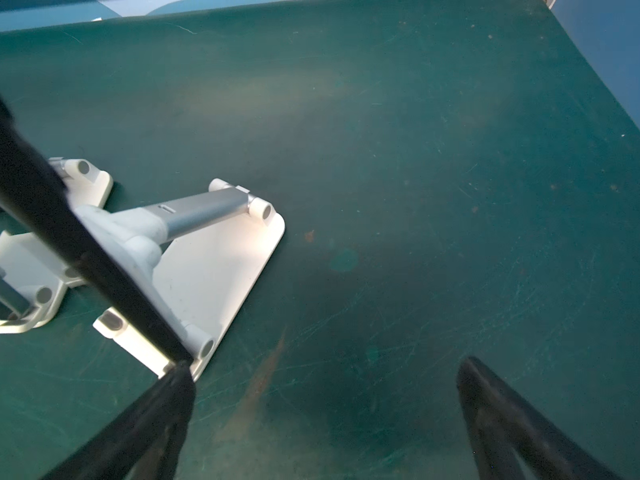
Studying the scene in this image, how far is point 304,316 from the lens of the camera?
0.166m

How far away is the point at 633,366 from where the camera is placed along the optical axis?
0.146m

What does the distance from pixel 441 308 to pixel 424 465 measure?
7.3 cm

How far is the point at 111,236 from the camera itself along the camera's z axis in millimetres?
97

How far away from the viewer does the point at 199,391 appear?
153 millimetres

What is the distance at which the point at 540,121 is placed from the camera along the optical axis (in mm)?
216

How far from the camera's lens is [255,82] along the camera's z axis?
0.258 m

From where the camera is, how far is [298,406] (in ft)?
0.482

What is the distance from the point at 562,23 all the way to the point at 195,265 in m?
0.408

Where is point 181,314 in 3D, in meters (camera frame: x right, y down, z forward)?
(-0.086, 0.043, 0.168)

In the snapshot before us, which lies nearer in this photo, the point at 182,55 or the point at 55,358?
the point at 55,358

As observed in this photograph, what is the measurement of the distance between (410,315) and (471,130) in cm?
15.2

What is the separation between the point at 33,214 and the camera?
0.069 m

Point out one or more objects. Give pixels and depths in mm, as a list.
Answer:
- phone (32,181): 67 mm
- white stand (217,257): 182 mm

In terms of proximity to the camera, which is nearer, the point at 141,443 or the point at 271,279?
the point at 141,443

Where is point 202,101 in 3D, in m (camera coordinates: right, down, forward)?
(-0.112, -0.123, 0.251)

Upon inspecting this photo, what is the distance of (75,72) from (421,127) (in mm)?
364

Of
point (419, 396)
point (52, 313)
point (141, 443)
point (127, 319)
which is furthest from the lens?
point (52, 313)
